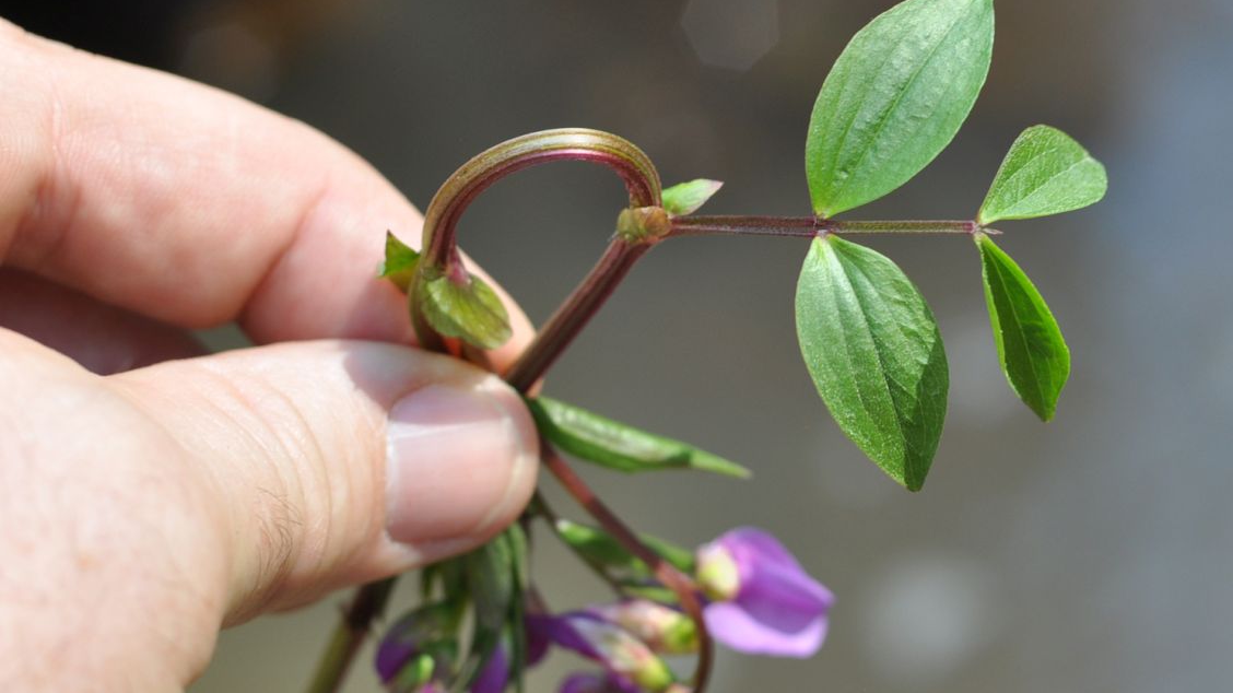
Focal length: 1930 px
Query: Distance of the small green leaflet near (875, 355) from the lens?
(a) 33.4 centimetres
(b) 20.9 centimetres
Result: b
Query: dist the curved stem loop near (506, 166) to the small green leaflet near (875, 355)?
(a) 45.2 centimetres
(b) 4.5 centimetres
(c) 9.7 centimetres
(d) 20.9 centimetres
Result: b
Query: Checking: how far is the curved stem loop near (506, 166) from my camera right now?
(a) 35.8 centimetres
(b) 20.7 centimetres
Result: b
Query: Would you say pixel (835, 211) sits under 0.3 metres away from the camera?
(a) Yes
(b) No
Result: a
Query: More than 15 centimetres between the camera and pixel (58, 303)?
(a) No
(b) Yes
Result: b
